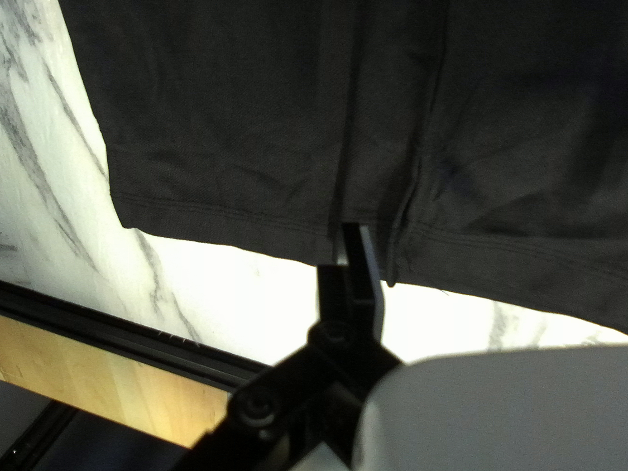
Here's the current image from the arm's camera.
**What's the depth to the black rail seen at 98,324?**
The camera sees the black rail seen at 98,324 at a depth of 32.3 centimetres.

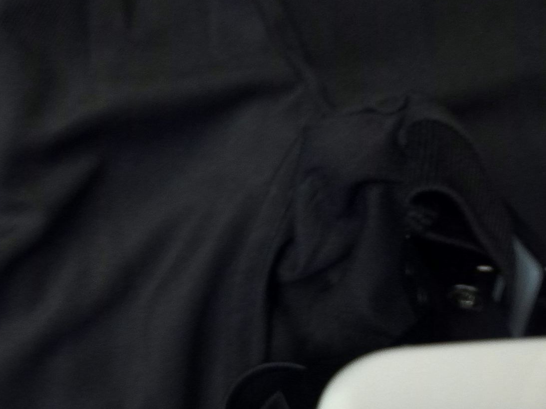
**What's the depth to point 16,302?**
The camera sees point 16,302 at a depth of 17.1 centimetres.

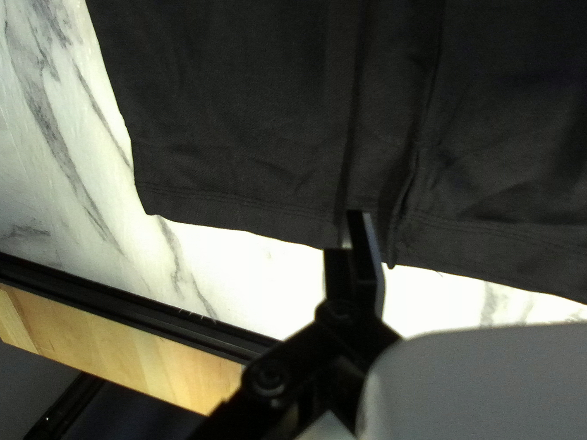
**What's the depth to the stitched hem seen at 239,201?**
The camera sees the stitched hem seen at 239,201 at a depth of 24.0 centimetres.

